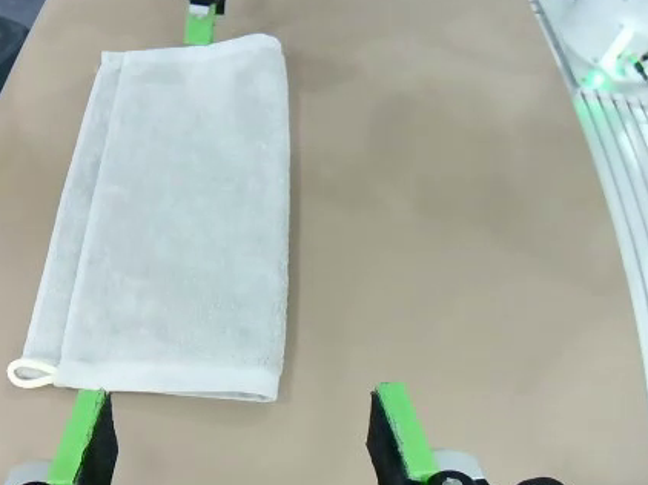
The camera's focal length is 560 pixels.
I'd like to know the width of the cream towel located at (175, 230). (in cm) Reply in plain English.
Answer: My estimate is 19.1 cm.
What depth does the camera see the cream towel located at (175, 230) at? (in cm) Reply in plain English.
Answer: The depth is 43.0 cm.
